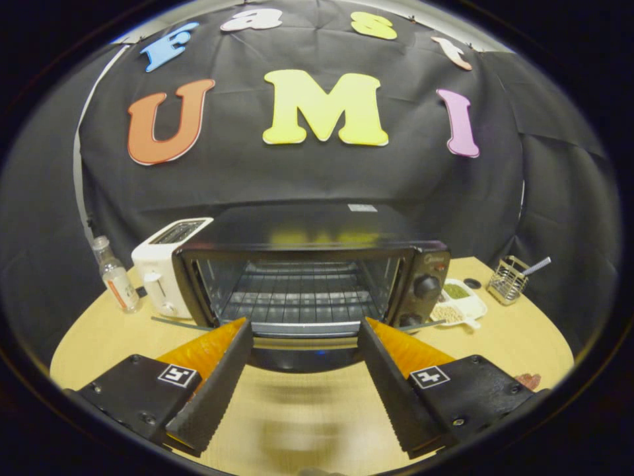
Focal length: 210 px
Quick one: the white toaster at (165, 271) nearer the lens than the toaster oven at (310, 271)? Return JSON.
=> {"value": true}
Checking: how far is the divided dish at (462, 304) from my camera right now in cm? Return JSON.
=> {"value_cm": 34.5}
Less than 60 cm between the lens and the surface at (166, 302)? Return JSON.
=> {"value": true}
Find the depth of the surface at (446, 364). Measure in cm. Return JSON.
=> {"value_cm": 6.5}
